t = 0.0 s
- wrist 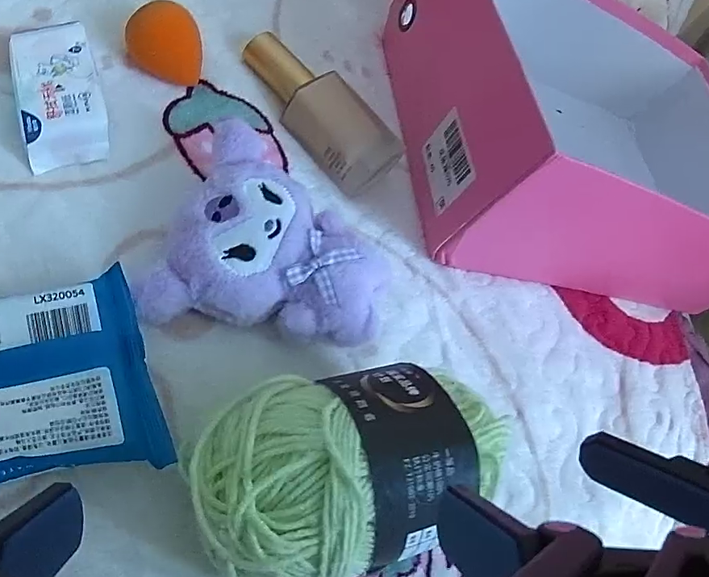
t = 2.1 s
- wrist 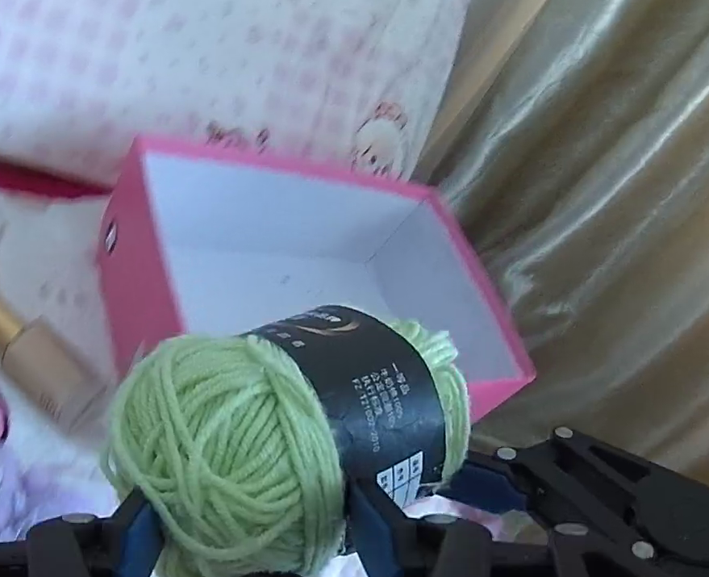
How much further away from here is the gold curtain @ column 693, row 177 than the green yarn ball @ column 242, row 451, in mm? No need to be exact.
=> 518 mm.
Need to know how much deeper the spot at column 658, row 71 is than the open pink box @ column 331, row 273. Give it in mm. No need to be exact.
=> 97 mm.
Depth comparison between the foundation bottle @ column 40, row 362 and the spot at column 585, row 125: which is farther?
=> The spot at column 585, row 125.
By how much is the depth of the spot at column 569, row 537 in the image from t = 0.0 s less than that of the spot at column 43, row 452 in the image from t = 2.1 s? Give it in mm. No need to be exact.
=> 219 mm.
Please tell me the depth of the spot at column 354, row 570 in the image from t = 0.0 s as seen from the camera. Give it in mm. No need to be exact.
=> 193 mm.
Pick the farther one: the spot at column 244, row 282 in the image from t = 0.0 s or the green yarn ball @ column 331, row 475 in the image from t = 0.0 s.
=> The spot at column 244, row 282 in the image from t = 0.0 s.
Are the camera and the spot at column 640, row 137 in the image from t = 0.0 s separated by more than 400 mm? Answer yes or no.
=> Yes.
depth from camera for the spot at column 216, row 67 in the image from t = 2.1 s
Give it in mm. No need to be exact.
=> 474 mm.
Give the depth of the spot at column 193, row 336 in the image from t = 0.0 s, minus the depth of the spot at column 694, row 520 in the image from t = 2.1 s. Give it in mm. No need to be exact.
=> 92 mm.
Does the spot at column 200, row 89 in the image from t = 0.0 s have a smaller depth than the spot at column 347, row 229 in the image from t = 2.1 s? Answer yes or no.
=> Yes.
